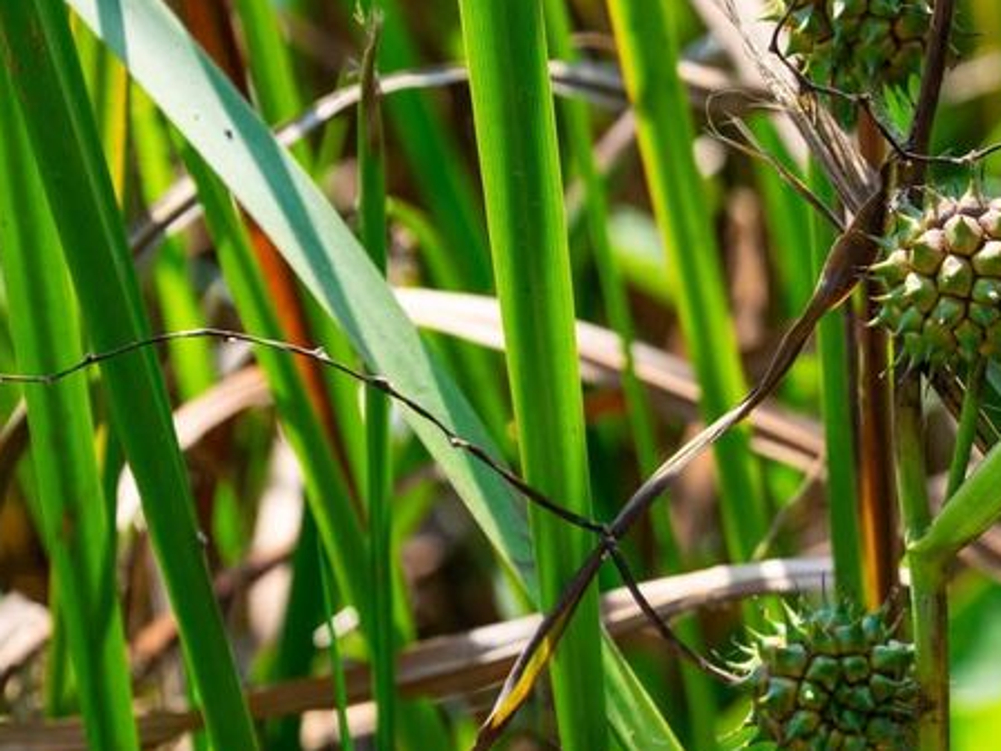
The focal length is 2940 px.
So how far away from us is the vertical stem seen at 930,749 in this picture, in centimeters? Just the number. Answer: 30.6
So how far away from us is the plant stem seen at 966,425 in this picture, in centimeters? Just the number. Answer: 29.6
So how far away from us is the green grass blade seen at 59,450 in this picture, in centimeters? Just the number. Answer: 34.9
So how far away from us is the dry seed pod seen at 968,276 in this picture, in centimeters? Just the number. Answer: 28.4
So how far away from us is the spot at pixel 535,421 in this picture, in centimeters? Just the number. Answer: 32.4
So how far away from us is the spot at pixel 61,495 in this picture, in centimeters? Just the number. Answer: 35.1
